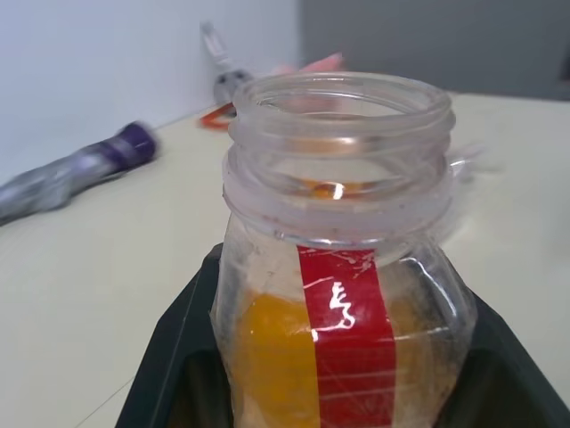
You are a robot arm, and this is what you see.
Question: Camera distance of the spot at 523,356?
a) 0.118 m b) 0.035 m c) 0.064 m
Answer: c) 0.064 m

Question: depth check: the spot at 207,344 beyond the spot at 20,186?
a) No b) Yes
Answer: a) No

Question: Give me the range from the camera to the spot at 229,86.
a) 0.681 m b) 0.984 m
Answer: a) 0.681 m

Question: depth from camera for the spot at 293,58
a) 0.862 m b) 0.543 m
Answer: a) 0.862 m

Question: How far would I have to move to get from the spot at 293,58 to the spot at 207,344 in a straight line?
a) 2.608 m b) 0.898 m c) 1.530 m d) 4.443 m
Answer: b) 0.898 m

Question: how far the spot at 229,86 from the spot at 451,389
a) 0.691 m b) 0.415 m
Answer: a) 0.691 m

